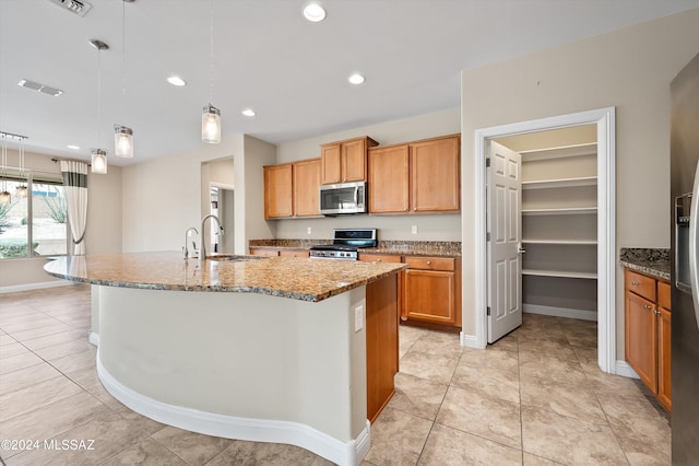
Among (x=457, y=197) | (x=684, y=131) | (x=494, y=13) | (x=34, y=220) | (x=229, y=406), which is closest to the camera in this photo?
(x=684, y=131)

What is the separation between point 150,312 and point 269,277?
2.94ft

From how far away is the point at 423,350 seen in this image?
278cm

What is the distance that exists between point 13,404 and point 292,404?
1.99 meters

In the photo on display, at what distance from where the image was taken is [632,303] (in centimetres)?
210

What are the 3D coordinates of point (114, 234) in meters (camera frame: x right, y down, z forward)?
(-5.50, 0.04, 6.84)

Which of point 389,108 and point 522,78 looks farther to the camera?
point 389,108

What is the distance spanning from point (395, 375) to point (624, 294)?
1.86m

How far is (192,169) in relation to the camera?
5496mm

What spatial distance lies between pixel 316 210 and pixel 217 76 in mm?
2205

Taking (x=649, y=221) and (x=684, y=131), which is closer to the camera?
(x=684, y=131)

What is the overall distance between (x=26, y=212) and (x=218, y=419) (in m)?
6.86

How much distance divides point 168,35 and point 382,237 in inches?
126

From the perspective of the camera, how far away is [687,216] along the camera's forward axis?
1.11m

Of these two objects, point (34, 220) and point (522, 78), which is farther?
point (34, 220)

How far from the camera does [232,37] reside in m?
2.33

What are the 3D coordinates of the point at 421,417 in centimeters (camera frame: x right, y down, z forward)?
(43, 111, 177)

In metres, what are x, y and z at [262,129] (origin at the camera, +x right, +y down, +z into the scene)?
(-1.33, -1.58, 4.48)

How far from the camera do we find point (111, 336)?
2012mm

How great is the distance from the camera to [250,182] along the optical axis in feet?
15.6

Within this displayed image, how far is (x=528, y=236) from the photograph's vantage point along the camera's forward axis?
383 centimetres

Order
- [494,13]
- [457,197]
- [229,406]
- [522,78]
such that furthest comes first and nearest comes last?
[457,197]
[522,78]
[494,13]
[229,406]

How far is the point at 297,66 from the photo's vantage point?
2.78 meters
